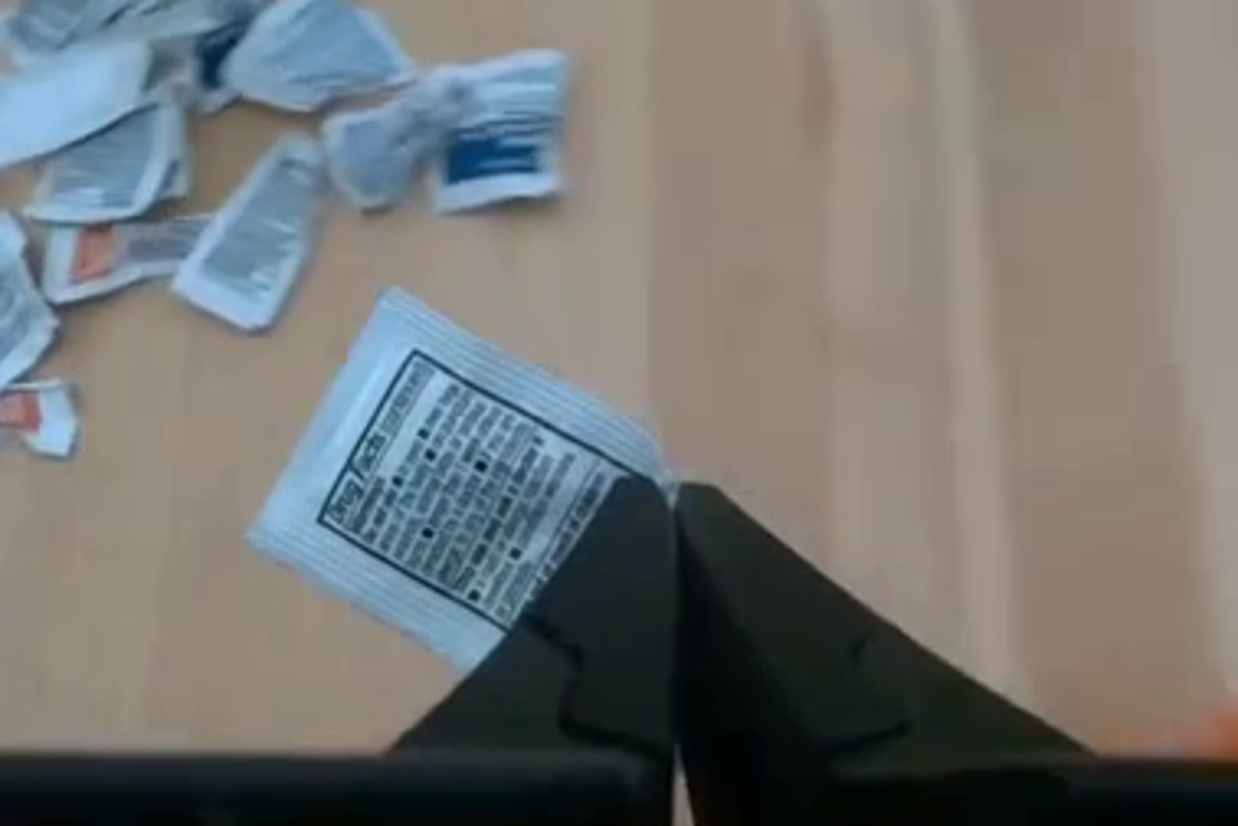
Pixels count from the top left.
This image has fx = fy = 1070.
The real-world length of the thin packet seen at x=240, y=273 comes to approximately 61 mm.
The span of the thin packet seen at x=240, y=273 from edge to edge is 31 mm.
